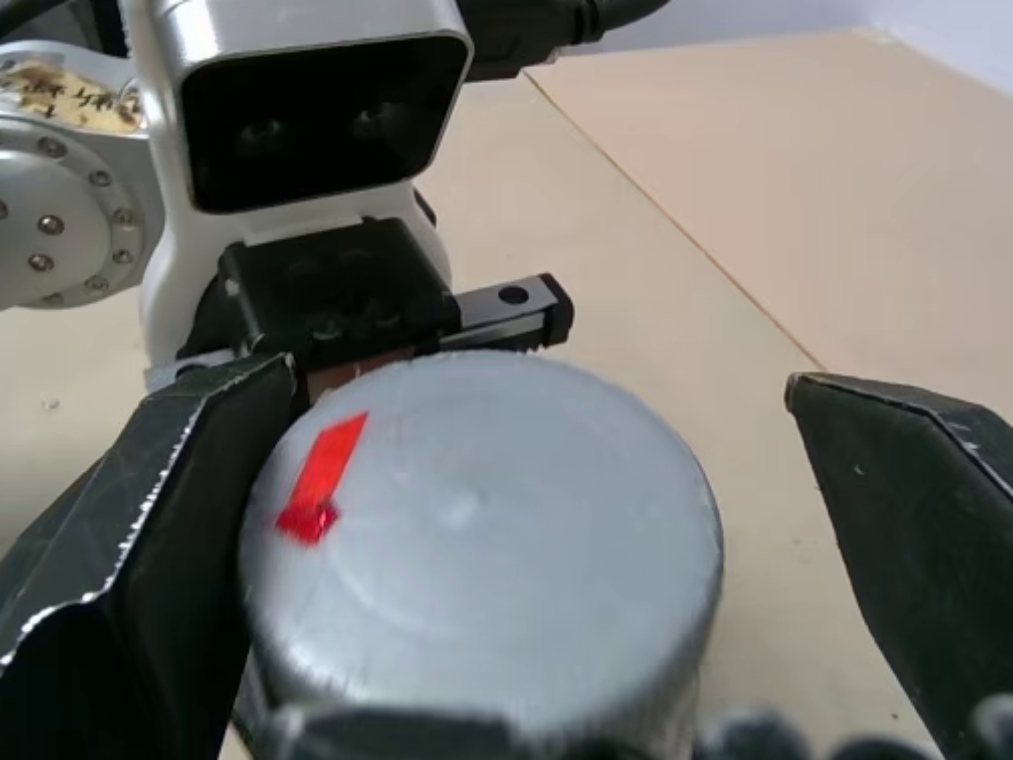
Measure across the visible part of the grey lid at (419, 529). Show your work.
Physical size ≈ 4.5 cm
Edges: (250, 501), (717, 579)
Apparent size = √((717 - 250)² + (579 - 501)²) = 473 px
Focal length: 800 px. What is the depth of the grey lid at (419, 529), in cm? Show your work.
Depth = focal length × physical size / apparent size = 800 × 4.5 / 473 = 7.6 cm
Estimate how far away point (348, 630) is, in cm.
7.0
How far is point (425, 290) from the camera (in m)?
0.144
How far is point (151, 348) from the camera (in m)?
0.160
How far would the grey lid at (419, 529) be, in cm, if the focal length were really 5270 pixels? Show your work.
Depth = focal length × physical size / apparent size = 5270 × 4.5 / 473 = 50.1 cm
